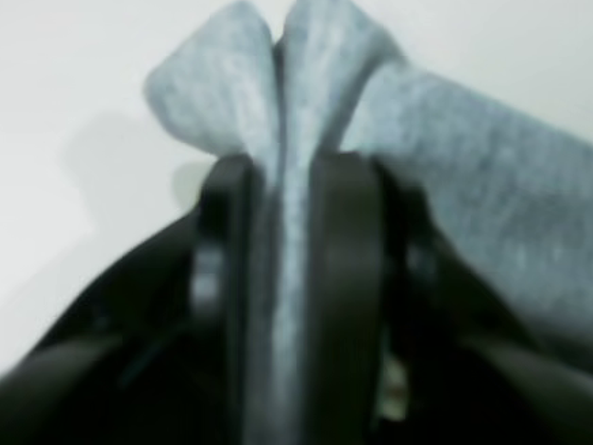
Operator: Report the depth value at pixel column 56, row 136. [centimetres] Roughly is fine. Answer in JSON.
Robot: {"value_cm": 15}
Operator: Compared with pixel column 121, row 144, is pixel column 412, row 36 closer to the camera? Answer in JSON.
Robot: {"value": false}
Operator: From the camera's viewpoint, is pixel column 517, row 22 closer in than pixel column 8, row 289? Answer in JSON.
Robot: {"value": false}
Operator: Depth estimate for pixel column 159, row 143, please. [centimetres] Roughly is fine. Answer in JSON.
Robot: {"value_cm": 16}
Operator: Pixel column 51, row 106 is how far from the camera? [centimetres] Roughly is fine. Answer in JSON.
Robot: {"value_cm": 16}
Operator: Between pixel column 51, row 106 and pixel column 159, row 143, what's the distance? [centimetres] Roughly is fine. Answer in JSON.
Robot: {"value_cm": 2}
